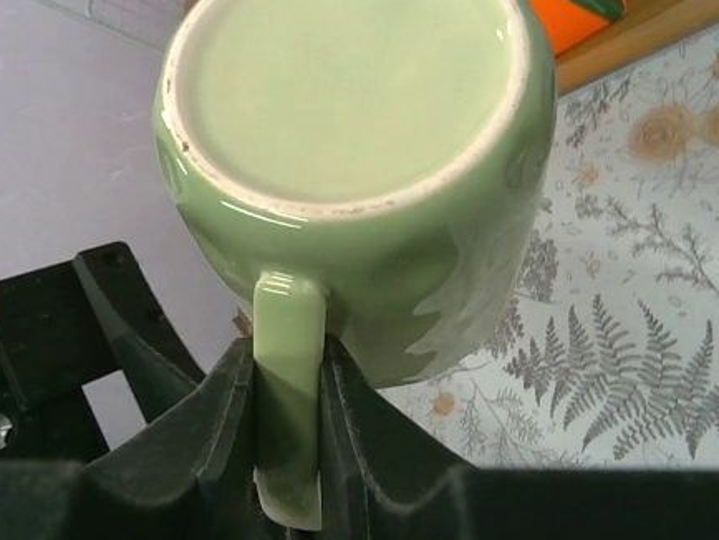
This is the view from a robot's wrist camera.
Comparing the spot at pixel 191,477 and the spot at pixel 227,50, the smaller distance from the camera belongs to the spot at pixel 191,477.
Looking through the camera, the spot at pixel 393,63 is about 11.2 cm away.
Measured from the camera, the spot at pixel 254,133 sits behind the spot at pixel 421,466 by 3.0 cm.
